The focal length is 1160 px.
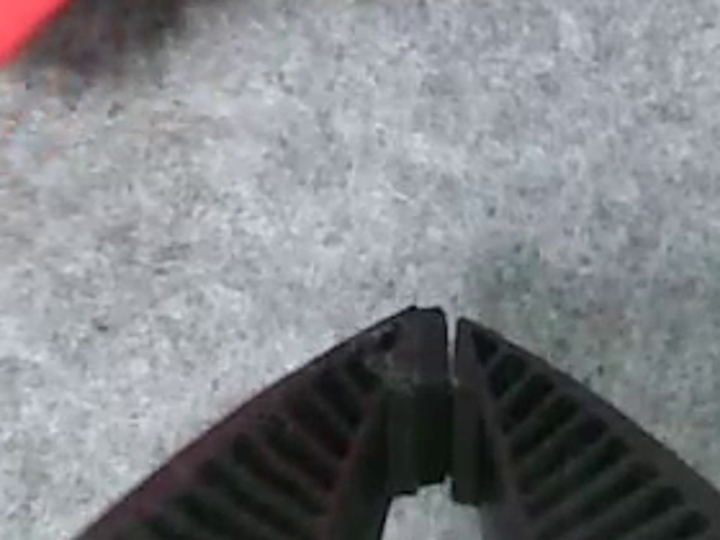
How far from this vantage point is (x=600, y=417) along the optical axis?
0.347ft

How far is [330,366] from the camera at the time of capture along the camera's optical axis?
115 mm

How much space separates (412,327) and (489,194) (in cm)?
2.2

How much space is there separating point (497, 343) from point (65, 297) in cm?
5.5

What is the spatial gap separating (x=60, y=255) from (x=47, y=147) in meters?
0.01

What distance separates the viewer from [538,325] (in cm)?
13.7

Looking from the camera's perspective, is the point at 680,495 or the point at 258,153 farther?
the point at 258,153

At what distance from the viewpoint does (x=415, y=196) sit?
13.9cm

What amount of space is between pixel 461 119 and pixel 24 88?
5.3cm

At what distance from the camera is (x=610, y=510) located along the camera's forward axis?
9.5cm

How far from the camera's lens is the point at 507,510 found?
0.10 metres

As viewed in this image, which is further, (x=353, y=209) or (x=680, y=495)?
(x=353, y=209)

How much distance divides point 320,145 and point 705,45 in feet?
0.16

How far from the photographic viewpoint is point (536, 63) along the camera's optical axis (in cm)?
13.7

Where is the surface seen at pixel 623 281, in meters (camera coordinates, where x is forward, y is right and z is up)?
(0.135, 0.031, -0.002)

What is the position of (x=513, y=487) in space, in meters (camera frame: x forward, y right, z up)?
(0.100, 0.013, -0.018)

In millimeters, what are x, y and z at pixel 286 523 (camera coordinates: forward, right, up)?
(97, -6, -20)

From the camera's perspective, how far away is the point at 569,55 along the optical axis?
5.36 inches

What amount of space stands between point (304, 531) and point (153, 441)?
0.168 ft

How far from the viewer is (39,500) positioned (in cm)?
14.6

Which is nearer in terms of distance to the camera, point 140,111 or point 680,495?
point 680,495
